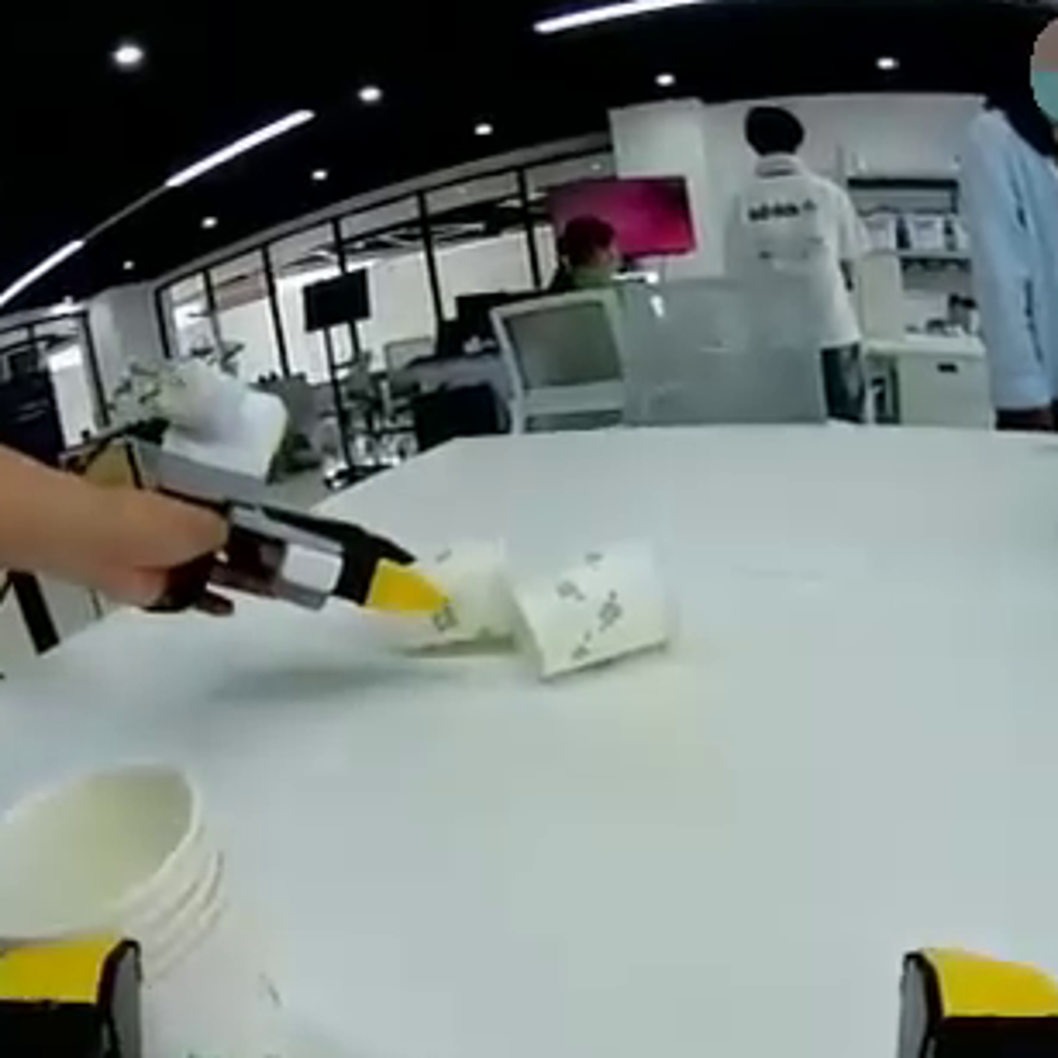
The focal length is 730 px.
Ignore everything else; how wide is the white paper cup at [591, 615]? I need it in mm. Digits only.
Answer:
57
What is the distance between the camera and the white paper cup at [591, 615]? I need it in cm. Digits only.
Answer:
40.5
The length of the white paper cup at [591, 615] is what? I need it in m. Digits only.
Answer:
0.081
